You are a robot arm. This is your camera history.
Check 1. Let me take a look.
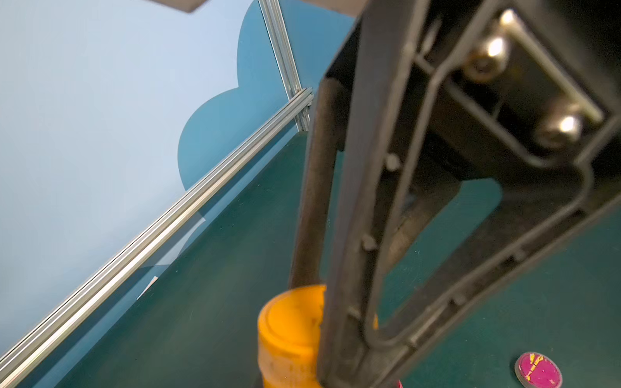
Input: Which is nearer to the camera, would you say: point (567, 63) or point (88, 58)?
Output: point (567, 63)
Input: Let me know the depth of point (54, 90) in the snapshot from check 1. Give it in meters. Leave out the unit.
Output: 0.366
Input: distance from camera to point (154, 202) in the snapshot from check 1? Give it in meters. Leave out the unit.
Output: 0.486
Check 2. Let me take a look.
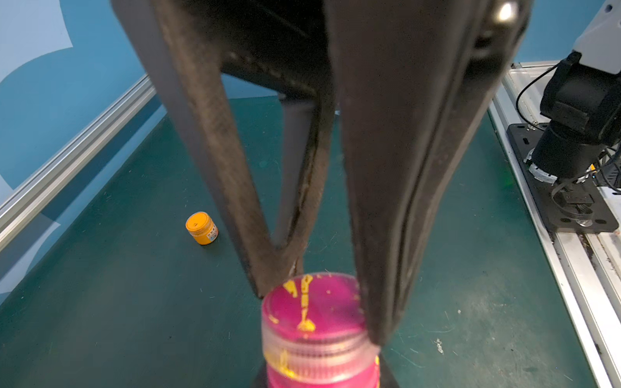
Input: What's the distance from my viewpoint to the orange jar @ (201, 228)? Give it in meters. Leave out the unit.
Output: 0.356
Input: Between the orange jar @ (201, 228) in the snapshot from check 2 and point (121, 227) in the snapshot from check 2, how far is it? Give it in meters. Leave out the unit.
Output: 0.170
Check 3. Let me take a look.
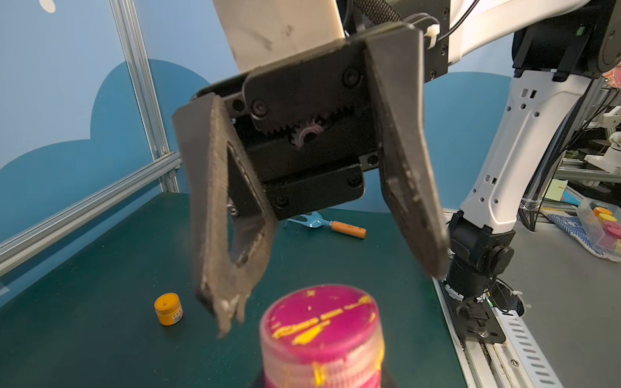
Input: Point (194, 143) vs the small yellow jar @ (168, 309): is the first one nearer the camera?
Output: Yes
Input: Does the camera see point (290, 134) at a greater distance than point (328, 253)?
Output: No
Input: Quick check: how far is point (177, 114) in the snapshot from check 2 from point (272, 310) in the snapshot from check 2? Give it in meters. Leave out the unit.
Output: 0.052
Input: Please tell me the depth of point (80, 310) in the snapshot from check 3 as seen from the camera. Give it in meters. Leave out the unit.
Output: 0.406
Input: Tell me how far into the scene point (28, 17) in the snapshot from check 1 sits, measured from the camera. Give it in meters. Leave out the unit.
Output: 0.342
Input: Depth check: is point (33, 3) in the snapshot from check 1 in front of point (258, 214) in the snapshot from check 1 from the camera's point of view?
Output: Yes
